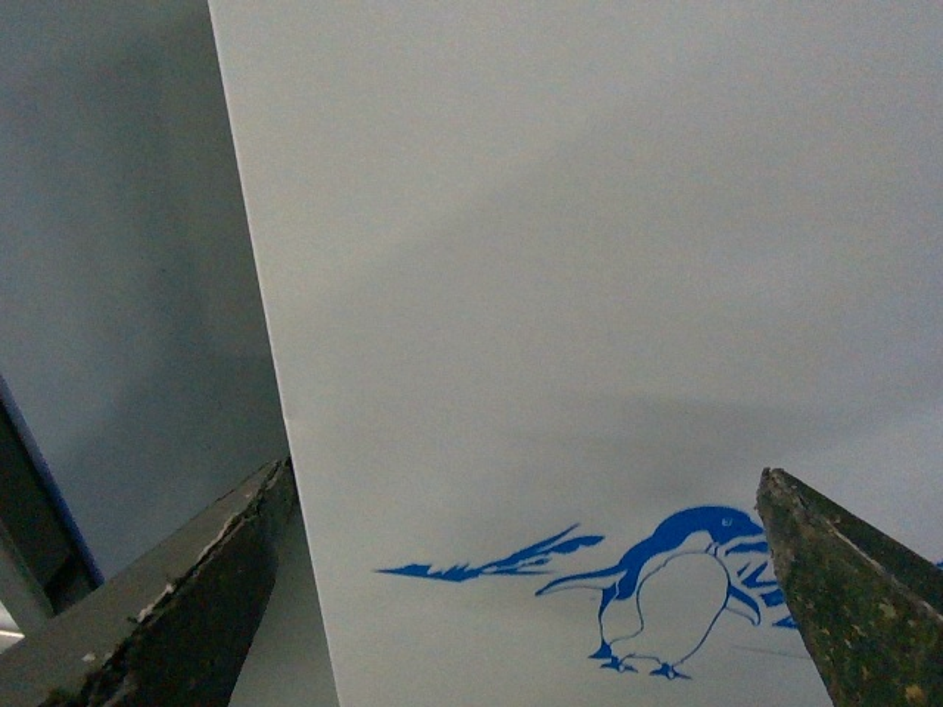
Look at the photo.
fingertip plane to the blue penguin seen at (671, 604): 4in
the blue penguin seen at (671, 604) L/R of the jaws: right
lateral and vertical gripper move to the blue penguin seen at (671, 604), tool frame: 3in right, 6in down
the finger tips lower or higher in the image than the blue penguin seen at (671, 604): higher
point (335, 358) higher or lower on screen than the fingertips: higher
